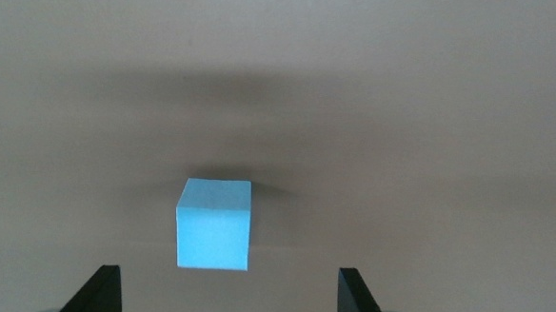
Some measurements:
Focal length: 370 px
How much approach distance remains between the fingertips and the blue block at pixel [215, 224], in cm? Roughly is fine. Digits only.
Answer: 13
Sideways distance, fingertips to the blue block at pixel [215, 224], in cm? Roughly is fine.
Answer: left: 2
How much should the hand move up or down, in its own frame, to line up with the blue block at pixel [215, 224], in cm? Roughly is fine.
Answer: down: 2
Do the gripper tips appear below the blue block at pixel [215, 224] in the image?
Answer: yes
